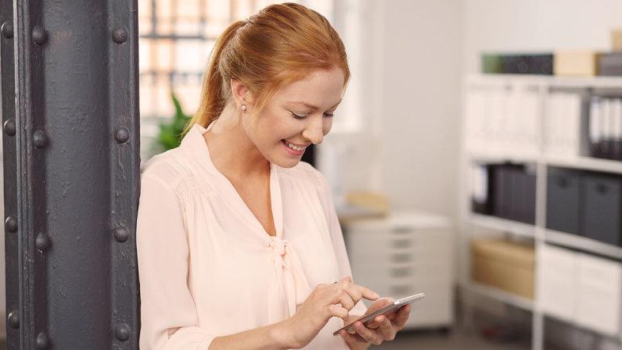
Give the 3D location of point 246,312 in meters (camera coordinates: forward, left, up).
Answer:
(1.32, 0.09, -0.19)

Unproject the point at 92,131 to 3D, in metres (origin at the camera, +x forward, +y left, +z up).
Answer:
(1.08, 0.25, 0.05)

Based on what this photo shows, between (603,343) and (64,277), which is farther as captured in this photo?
(603,343)

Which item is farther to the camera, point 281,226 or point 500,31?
point 500,31

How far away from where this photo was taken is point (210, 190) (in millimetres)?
1349

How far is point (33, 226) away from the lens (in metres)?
1.05

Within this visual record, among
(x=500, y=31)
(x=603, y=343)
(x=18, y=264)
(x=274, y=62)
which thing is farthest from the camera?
(x=500, y=31)

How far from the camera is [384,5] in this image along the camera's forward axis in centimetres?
568

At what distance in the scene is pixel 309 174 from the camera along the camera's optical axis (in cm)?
156

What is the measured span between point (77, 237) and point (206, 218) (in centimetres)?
27

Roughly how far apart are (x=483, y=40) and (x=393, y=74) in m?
0.58

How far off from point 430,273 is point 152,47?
207 cm

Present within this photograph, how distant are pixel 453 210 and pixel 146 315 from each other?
4.92 metres

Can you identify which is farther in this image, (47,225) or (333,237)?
(333,237)

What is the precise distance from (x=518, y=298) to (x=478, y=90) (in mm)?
1163

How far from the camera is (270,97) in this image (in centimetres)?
134

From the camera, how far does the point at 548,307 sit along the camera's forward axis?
14.9 feet

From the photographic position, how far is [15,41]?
3.41ft

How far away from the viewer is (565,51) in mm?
4445

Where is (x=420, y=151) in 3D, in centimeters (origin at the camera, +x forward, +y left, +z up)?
(587, -69, 15)

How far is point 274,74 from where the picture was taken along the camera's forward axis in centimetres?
133

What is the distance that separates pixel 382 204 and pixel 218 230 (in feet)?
13.1

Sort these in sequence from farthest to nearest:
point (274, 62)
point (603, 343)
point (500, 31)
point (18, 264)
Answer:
point (500, 31) > point (603, 343) > point (274, 62) > point (18, 264)
